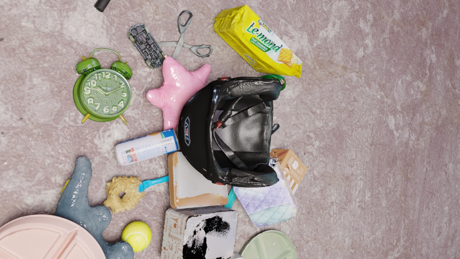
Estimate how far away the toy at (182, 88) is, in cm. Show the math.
Edges: (207, 64), (174, 129)
Actual size ≈ 17.4 cm
Apparent size = sqrt((207 - 174)^2 + (129 - 64)^2) = 73 px
Focal length ≈ 330 px
Depth = focal length * actual size / apparent size = 330 * 17.4 / 73 = 78.7 cm
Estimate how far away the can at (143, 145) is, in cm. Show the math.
Edges: (116, 156), (177, 138)
Actual size ≈ 14.0 cm
Apparent size = sqrt((177 - 116)^2 + (156 - 138)^2) = 64 px
Depth = focal length * actual size / apparent size = 330 * 14.0 / 64 = 72.2 cm
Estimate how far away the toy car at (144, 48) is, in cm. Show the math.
Edges: (132, 25), (160, 65)
Actual size ≈ 11.3 cm
Apparent size = sqrt((160 - 132)^2 + (65 - 25)^2) = 49 px
Depth = focal length * actual size / apparent size = 330 * 11.3 / 49 = 76.1 cm
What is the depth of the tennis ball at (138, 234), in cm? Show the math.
Edges: (126, 225), (147, 246)
Actual size ≈ 6.6 cm
Apparent size = sqrt((147 - 126)^2 + (246 - 225)^2) = 30 px
Depth = focal length * actual size / apparent size = 330 * 6.6 / 30 = 72.6 cm
